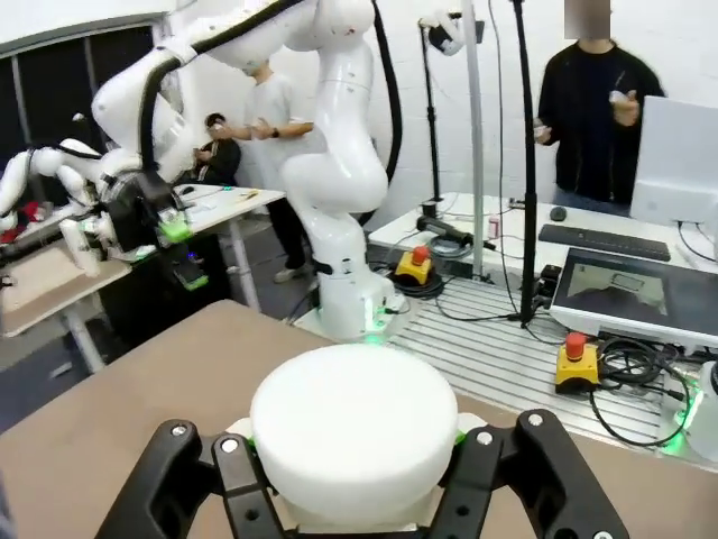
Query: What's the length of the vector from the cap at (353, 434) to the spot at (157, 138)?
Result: Around 21.4 in.
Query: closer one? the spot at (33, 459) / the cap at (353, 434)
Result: The cap at (353, 434).
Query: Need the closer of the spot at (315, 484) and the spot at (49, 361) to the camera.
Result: The spot at (315, 484).
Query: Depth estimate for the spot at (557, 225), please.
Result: Around 48.2 in.
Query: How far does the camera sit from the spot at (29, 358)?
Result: Around 90.5 in.
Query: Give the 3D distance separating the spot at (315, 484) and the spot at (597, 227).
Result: Around 53.3 in.
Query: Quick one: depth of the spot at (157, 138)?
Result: Around 19.7 in.
